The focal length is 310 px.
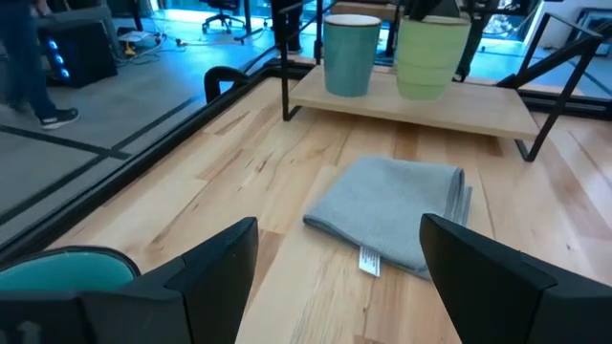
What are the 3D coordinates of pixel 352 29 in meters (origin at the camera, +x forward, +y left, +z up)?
(0.465, -0.065, 0.220)

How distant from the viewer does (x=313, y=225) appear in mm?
344

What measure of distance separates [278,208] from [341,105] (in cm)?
23.1

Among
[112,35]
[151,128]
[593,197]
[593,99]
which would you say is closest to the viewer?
[593,197]

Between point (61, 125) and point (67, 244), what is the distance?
8.403 feet

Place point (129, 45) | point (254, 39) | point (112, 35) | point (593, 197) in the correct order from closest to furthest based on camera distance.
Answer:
point (593, 197) < point (112, 35) < point (129, 45) < point (254, 39)

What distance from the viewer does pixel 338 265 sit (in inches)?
12.18

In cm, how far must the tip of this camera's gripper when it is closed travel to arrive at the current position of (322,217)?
23.0

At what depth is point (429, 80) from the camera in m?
0.467

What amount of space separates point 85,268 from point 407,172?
33.6cm

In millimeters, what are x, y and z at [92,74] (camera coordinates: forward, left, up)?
(2933, 2075, 968)

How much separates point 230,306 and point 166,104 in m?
2.875

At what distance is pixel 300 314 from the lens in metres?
0.265

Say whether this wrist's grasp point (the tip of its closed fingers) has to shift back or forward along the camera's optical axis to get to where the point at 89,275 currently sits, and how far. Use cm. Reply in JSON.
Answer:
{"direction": "forward", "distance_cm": 8.8}

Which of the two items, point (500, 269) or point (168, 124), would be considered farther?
point (168, 124)

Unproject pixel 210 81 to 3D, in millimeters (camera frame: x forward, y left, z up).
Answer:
(660, 210, 200)

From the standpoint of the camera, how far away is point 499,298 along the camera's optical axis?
0.224ft

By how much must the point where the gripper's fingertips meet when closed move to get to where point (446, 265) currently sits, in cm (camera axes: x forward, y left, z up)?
(-2.0, -3.0, -0.7)

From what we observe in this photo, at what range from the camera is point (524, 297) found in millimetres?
61

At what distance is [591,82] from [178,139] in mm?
4404

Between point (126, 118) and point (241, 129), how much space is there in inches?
90.85

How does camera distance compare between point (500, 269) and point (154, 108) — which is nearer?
point (500, 269)

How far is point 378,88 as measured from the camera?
58.2 centimetres

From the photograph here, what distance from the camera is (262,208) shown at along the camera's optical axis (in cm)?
37.2

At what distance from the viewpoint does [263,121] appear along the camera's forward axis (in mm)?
557

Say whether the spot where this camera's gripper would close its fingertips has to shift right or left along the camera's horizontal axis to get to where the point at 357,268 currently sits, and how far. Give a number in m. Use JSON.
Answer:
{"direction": "right", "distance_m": 0.037}

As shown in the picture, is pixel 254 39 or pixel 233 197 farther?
pixel 254 39
